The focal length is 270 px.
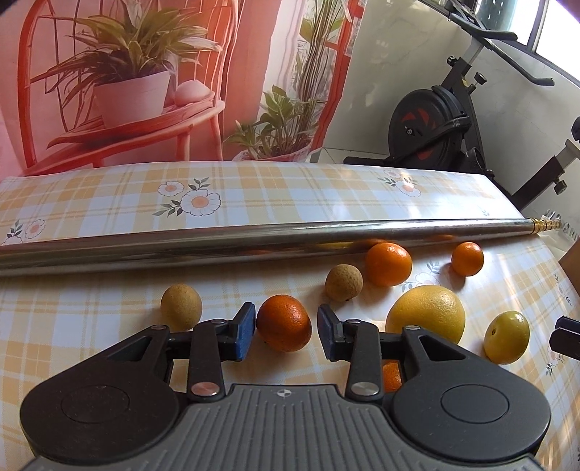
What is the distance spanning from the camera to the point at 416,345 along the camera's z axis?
7.9 cm

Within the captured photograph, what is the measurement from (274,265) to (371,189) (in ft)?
0.59

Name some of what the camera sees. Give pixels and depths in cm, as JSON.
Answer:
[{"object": "small orange", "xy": [284, 323], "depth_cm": 14.6}]

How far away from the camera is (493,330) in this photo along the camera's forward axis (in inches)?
6.91

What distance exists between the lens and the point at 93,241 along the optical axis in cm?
16.2

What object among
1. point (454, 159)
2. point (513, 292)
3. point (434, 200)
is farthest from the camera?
point (454, 159)

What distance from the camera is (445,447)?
0.118 feet

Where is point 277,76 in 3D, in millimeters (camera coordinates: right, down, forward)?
(-17, -428, 592)

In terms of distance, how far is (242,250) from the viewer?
19.3cm

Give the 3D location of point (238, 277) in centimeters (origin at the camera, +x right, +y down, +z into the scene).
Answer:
(-3.4, 2.3, 19.9)

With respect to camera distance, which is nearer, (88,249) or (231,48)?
(88,249)

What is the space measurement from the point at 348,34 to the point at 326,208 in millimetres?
732

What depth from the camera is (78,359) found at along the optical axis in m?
0.13

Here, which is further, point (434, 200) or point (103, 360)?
point (434, 200)

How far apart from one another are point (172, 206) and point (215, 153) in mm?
415

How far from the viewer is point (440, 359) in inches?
2.95

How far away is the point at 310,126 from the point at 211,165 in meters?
0.61

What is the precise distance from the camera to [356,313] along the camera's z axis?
196 mm
